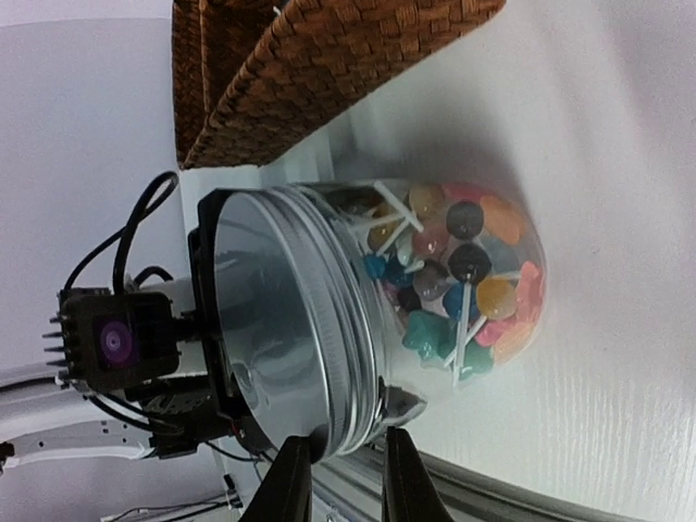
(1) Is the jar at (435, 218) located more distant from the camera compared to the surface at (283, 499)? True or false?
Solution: True.
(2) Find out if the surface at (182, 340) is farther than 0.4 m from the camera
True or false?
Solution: False.
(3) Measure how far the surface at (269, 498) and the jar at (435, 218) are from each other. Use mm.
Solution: 95 mm.
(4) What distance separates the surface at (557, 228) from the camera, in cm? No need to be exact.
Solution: 12 cm.
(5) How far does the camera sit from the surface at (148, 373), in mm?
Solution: 132 mm.
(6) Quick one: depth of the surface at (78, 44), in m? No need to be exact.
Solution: 0.56 m.
